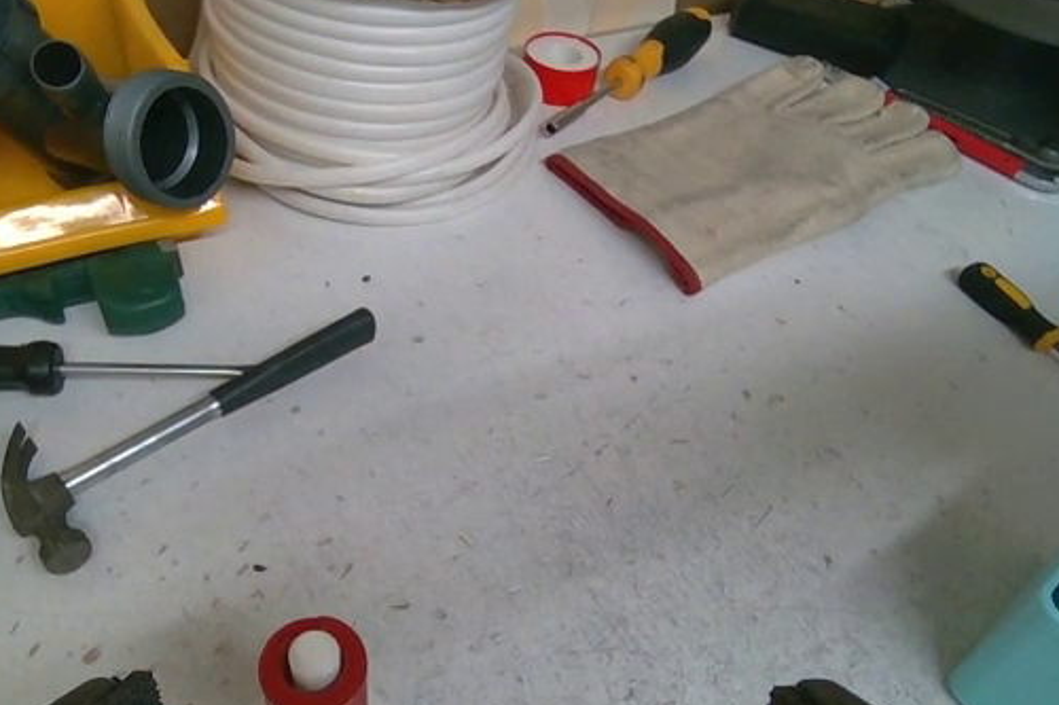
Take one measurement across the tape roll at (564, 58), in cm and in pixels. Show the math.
True span ≈ 4.2 cm
Edge pixels: (532, 68), (598, 68)
Span in pixels = 598 − 532 = 66 px
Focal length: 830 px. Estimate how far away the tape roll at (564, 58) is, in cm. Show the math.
Distance = focal length × true span / span in pixels = 830 × 4.2 / 66 = 52.8 cm
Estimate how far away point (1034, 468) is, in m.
0.38
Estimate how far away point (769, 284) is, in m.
0.44
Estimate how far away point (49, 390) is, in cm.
34.6
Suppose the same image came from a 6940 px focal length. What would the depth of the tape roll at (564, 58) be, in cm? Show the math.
Distance = focal length × true span / span in pixels = 6940 × 4.2 / 66 = 441.6 cm
